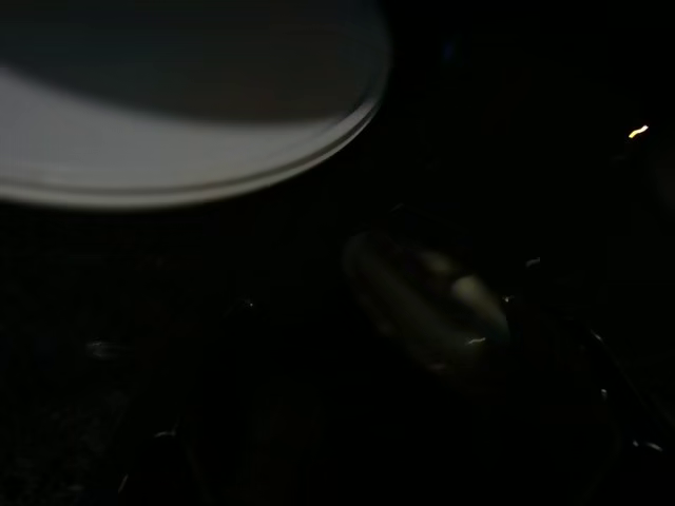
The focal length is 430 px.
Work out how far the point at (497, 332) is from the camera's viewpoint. approx. 10.3cm
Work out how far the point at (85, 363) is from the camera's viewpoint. approx. 9.8cm
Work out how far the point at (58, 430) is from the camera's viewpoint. approx. 9.0cm
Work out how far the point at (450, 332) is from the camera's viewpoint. approx. 10.6cm
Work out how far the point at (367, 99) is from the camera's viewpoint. approx. 17.5cm
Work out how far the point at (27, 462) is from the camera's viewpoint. approx. 9.7cm
